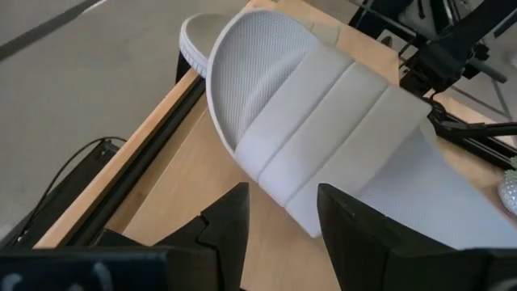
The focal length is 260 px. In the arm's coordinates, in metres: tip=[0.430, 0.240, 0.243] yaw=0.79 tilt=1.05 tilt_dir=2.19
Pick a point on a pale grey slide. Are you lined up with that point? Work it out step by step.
Pale grey slide: at (277, 76)
Going straight down, the gripper lands at: (244, 248)
Error right in the picture ≈ 0.004 m
Error up in the picture ≈ 0.093 m
Picture right, in the arm's axes = (cos(yaw), sin(yaw)) = (cos(0.79), sin(0.79)) = (0.704, 0.710)
Picture up, in the arm's axes = (-sin(yaw), cos(yaw)) = (-0.710, 0.704)
Move = error right × picture right + error up × picture up = 0.004 × (0.704, 0.710) + 0.093 × (-0.710, 0.704) = (-0.063, 0.068) m
Goal = tip + move = (0.430, 0.240) + (-0.063, 0.068) = (0.367, 0.308) m
Distance to move = √((-0.063)² + 0.068²) = 0.093 m
Lined up (within 0.02 m)? 0.093 ≥ 0.02, so no
